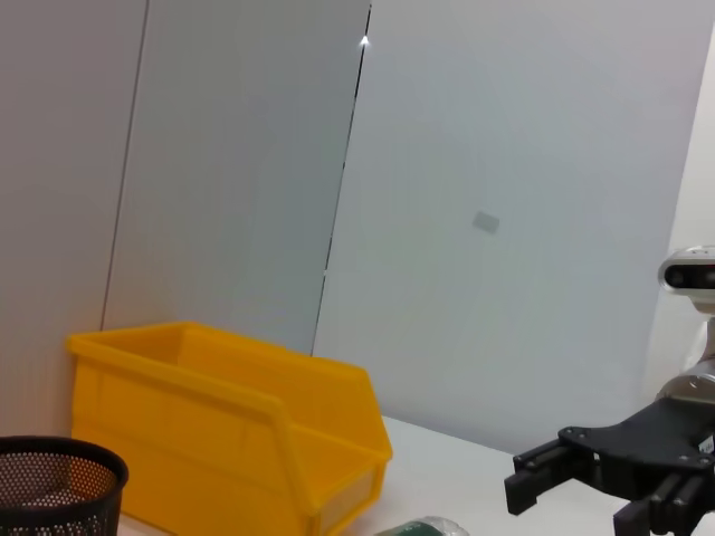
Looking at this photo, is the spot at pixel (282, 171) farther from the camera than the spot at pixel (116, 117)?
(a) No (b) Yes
b
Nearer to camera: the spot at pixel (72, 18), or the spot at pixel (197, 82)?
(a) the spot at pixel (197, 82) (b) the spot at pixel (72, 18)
b
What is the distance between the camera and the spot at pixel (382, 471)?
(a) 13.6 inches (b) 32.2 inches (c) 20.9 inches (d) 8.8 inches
c
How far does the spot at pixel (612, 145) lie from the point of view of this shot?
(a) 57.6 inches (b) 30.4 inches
b
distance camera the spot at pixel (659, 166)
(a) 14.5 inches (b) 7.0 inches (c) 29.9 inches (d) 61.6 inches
c
